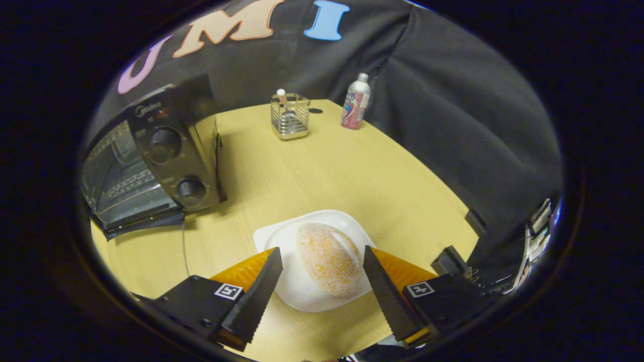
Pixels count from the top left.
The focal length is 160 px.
Query: pixel (220,220) further than 10 inches from cam
Return a boolean.
Result: False
Query: Less than 15 inches from the camera: is that where pixel (320,92) is? Return a boolean.
Result: False
Query: Tell me the distance from the viewpoint to pixel (441,186). Tell me briefly.
Result: About 13.3 inches.
Query: Estimate how far from the lens pixel (339,222) is. Tell me briefly.
Result: About 8.5 inches from the camera.
Query: Depth check: which is nearer the camera, pixel (404,245) or pixel (398,146)? Tell me briefly.
Result: Pixel (404,245) is closest.
